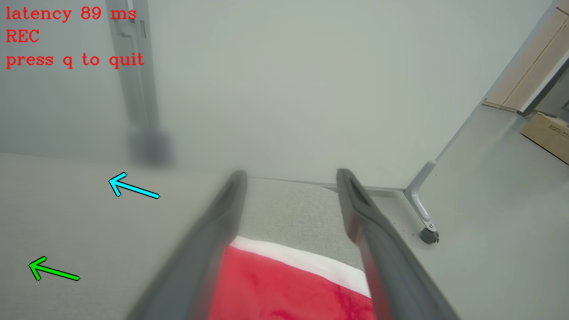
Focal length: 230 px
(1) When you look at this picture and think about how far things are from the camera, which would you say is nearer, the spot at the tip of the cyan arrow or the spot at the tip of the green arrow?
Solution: spot at the tip of the green arrow
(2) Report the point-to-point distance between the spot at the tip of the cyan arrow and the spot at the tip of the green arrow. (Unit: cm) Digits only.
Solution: 12.0
